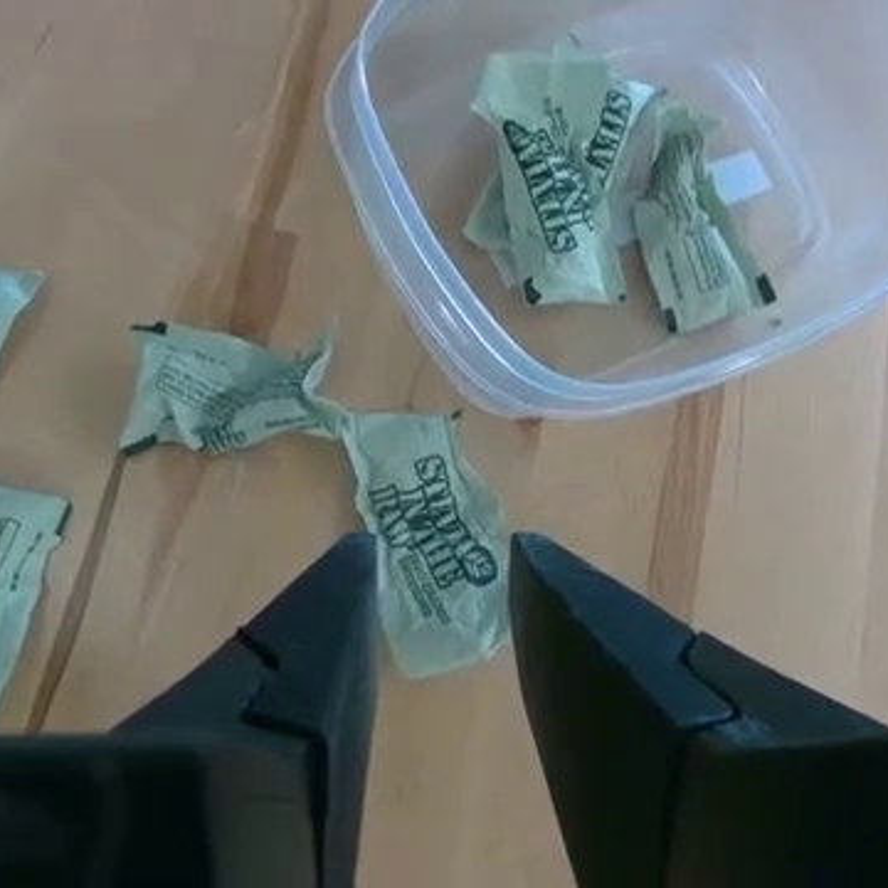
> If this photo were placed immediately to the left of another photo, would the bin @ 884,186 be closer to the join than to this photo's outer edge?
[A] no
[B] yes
[B] yes
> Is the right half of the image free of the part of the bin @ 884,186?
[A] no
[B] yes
[A] no
